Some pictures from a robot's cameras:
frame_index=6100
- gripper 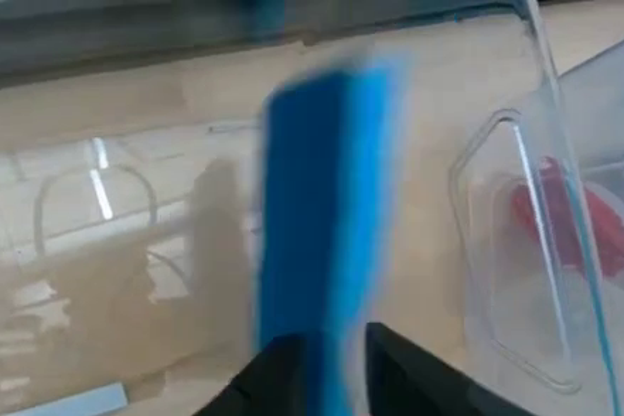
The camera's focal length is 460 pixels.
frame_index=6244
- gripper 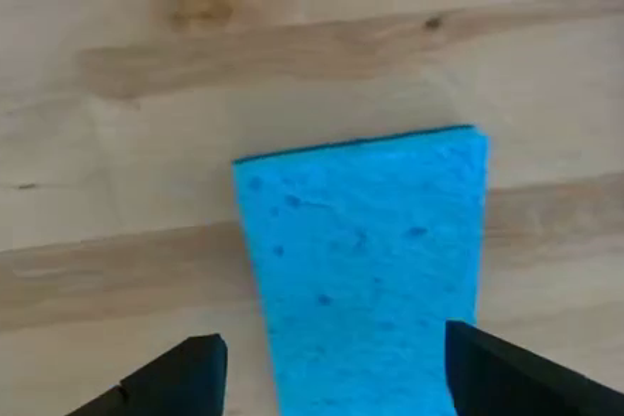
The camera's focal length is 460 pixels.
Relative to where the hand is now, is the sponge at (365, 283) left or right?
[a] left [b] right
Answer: [b] right
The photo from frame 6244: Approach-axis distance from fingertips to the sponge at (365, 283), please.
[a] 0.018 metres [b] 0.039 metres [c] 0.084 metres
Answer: [a] 0.018 metres
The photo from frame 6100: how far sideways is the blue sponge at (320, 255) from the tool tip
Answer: 0.003 metres left
